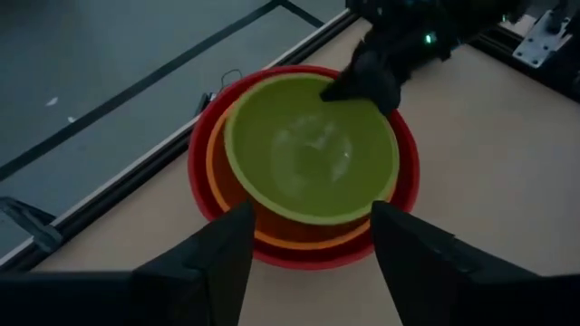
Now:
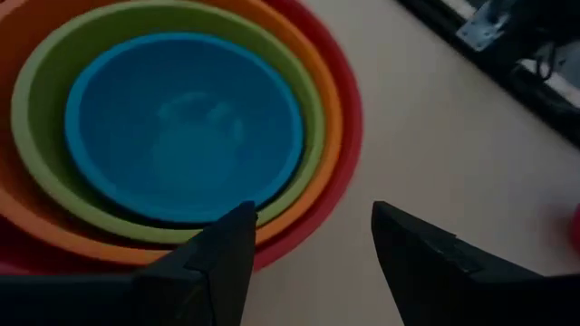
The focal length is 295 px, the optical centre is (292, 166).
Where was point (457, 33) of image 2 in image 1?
[513, 54]
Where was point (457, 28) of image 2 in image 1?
[513, 49]
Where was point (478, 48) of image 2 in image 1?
[535, 65]
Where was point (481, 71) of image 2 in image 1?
[542, 84]
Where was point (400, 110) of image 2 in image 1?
[460, 137]
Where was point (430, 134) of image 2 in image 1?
[489, 154]
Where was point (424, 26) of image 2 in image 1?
[479, 53]
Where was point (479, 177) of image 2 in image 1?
[540, 185]
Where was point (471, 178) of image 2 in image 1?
[531, 188]
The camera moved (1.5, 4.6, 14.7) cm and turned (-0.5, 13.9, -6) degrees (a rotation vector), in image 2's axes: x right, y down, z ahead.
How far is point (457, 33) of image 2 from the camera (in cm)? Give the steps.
In image 1: (513, 54)
Lens distortion: small
Corrected for the turn = (513, 54) rotated by (0.5, -13.9, 6) degrees = (426, 84)
Shift in y = 84 − 33 = 51 px
Pixels from centre = 84 − 166 = -82 px
Depth = (focal length × move down − pixels from centre × move ahead) ÷ shift = (295 × 4.6 − (-82) × 14.7) ÷ 51 = (1357 − (-1205.4)) ÷ 51 = 2562.4 ÷ 51 = 50.2 cm
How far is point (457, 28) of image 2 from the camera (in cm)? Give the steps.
In image 1: (513, 49)
Lens distortion: small
Corrected for the turn = (513, 49) rotated by (0.5, -13.9, 6) degrees = (426, 79)
Shift in y = 79 − 28 = 51 px
Pixels from centre = 79 − 166 = -87 px
Depth = (focal length × move down − pixels from centre × move ahead) ÷ shift = (295 × 4.6 − (-87) × 14.7) ÷ 51 = (1357 − (-1278.9)) ÷ 51 = 2635.9 ÷ 51 = 51.7 cm
